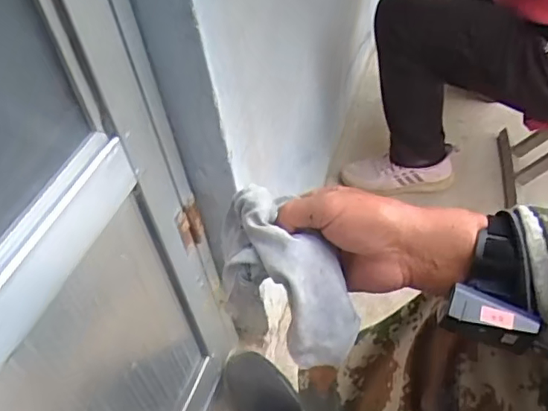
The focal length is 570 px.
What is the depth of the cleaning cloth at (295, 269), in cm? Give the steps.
Edges: (248, 186), (313, 367)
Actual size ~ 16.5 cm
Apparent size = sqrt((313 - 248)**2 + (367 - 186)**2) = 192 px
Distance from the camera = focal length * actual size / apparent size = 570 * 16.5 / 192 = 49.0 cm
